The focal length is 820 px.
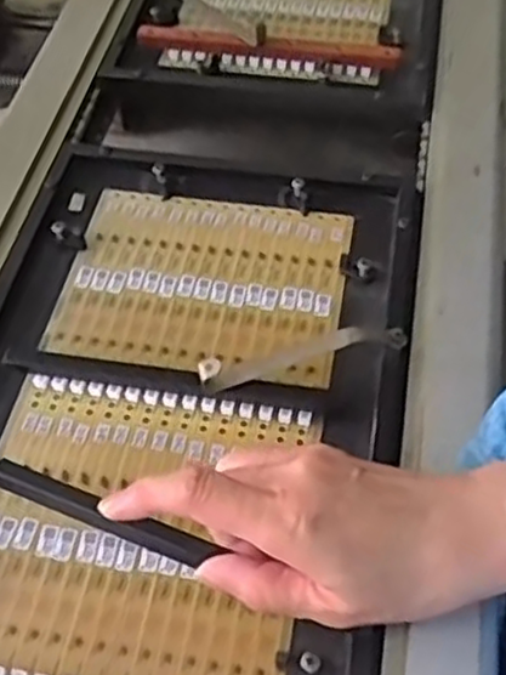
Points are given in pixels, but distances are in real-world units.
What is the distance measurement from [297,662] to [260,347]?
0.167m

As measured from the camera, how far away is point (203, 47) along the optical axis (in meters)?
0.586

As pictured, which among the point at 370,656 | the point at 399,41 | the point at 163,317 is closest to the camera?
the point at 370,656

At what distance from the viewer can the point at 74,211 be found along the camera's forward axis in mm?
515

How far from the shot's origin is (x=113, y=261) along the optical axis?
1.598 ft

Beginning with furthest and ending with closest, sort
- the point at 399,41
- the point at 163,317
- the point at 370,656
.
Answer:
1. the point at 399,41
2. the point at 163,317
3. the point at 370,656

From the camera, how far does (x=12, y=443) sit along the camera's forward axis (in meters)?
0.422

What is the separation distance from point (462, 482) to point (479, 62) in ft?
1.197

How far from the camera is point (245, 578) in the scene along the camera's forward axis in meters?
0.335

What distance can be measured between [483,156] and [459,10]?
17.4 centimetres

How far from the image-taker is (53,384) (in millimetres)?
437

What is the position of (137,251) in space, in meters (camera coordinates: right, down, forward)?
(-0.069, -0.051, 0.490)

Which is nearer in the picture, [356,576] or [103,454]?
[356,576]

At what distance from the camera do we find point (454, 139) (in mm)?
532

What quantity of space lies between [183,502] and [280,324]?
0.156 m

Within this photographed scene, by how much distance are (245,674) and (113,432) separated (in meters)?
0.137

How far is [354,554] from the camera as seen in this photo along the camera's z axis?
12.36 inches

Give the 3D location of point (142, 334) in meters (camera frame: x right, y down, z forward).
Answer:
(-0.061, -0.002, 0.458)

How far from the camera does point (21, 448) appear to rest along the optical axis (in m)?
0.420

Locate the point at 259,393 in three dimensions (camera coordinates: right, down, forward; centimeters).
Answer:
(0.3, 2.9, 41.7)

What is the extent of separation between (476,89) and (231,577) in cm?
38.5

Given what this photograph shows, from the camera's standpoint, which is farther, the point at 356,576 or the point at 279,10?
the point at 279,10

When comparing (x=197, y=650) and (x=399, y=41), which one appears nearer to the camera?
(x=197, y=650)
